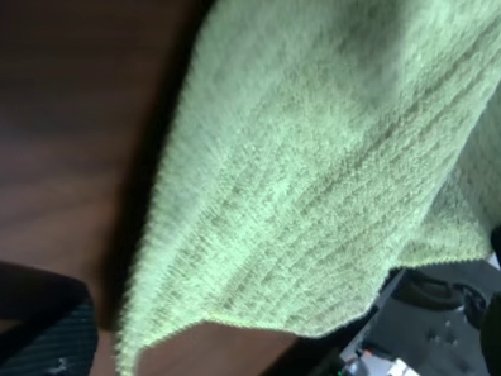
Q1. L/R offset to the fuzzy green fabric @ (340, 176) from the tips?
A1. 2.0 cm to the right

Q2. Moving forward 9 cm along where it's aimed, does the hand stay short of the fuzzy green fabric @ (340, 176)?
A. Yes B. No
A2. B

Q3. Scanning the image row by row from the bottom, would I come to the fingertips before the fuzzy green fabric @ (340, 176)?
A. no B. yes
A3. B

